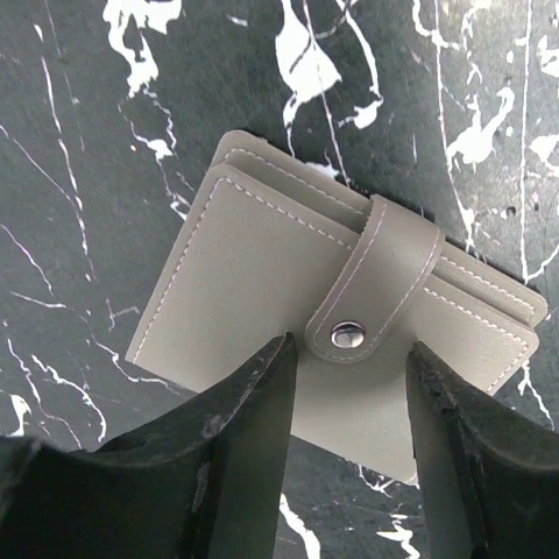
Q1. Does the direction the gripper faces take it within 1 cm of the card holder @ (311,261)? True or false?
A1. false

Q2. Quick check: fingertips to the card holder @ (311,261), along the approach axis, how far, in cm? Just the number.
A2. 1.2

